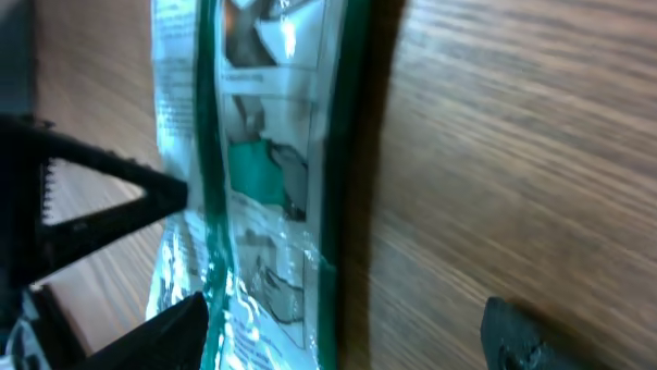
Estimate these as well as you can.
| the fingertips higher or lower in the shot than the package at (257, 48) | lower |
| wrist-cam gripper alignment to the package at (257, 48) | left 3 centimetres, up 6 centimetres |
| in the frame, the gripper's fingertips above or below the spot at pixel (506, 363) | above |
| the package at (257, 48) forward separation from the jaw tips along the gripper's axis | 6 centimetres |
